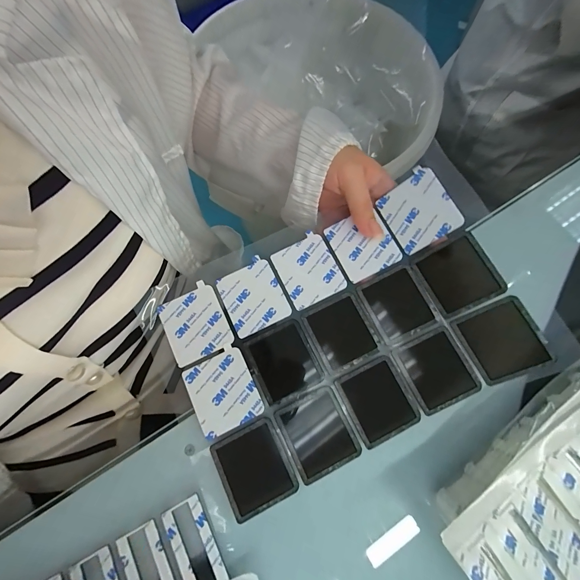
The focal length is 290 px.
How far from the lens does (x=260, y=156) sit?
0.297 m

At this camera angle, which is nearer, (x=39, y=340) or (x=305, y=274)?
(x=39, y=340)

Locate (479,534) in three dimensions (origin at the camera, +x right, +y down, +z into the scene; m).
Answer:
(0.112, 0.145, 0.175)

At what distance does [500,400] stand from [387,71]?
68.6cm

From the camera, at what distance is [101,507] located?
0.688 ft

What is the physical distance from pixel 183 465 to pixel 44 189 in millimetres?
205

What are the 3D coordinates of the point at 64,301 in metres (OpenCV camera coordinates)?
(-0.149, 0.008, 0.195)

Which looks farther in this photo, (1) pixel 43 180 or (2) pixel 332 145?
(2) pixel 332 145

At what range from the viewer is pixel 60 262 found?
7.35 inches

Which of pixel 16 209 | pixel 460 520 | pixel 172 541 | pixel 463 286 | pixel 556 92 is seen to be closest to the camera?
pixel 16 209

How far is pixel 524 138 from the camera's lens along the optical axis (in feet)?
1.793

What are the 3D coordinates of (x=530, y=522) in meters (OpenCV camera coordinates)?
(0.147, 0.142, 0.180)

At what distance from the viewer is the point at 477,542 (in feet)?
0.568

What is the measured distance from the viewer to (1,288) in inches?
6.82

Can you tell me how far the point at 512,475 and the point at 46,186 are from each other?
0.328 meters

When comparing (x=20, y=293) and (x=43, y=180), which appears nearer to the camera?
(x=43, y=180)

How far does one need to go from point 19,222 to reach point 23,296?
0.180 ft

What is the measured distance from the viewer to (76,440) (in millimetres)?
278

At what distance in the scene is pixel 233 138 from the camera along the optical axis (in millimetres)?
298

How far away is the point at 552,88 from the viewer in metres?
0.499

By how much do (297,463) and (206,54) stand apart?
410mm

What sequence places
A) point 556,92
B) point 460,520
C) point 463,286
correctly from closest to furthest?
point 460,520 < point 463,286 < point 556,92

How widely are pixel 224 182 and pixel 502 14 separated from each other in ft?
1.762
